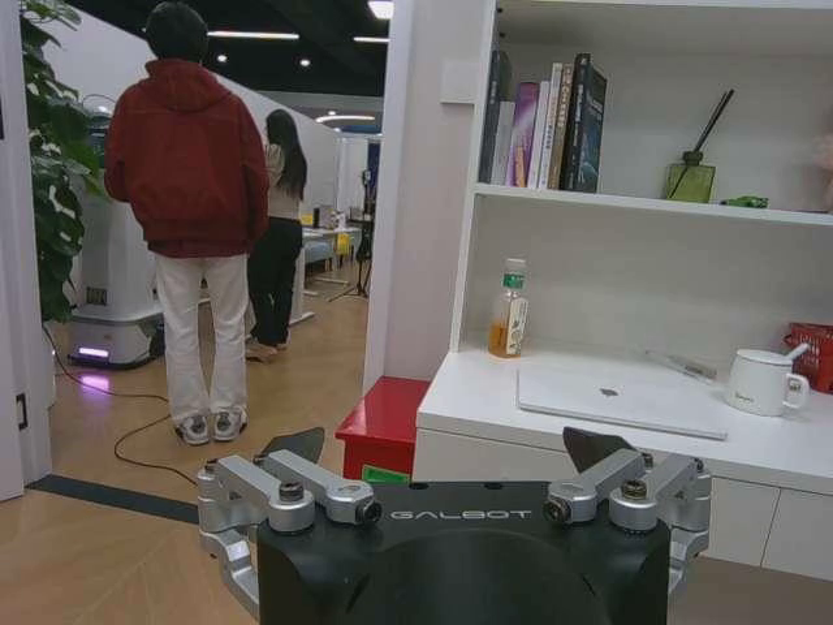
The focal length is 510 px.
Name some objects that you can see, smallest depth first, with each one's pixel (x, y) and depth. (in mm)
- white mug: [760, 383], 859 mm
- book: [557, 68], 939 mm
- small green figurine: [746, 201], 960 mm
- book: [544, 87], 1000 mm
- book: [557, 154], 1001 mm
- book: [527, 93], 1010 mm
- book: [500, 73], 1015 mm
- book: [581, 163], 1024 mm
- red box: [380, 431], 1036 mm
- book: [500, 158], 1058 mm
- green reed diffuser: [689, 180], 1109 mm
- green potted plant: [64, 162], 2045 mm
- white robot: [116, 322], 2772 mm

